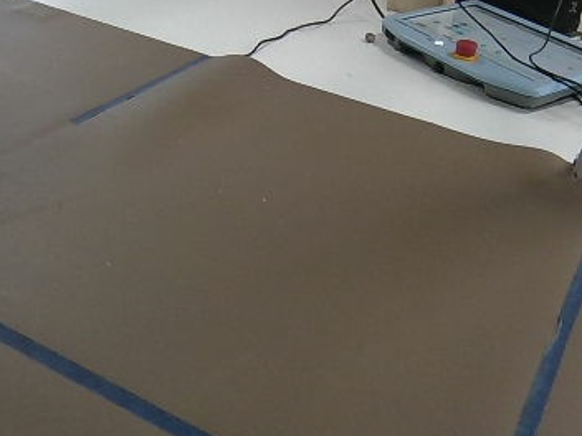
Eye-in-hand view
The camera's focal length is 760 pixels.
Query: How far back from the point at column 407, row 355 is the point at column 564, row 43 along the optical axis?
A) 1.368 m B) 0.964 m C) 0.679 m D) 1.941 m
Result: C
Query: Estimate depth: the point at column 465, row 104.
A) 0.489 m B) 0.967 m
Result: B
Query: How far into the scene is the point at column 76, row 76, counting from the camera?
A) 1.379 m B) 0.692 m
Result: B
Query: I want to know how far the point at column 152, row 412 is from the camera.
A) 0.594 m B) 0.374 m
Result: B
Query: From this vantage point, how far off is the point at column 574, row 222?
A) 1.055 m B) 0.555 m C) 0.154 m D) 0.292 m
Result: B
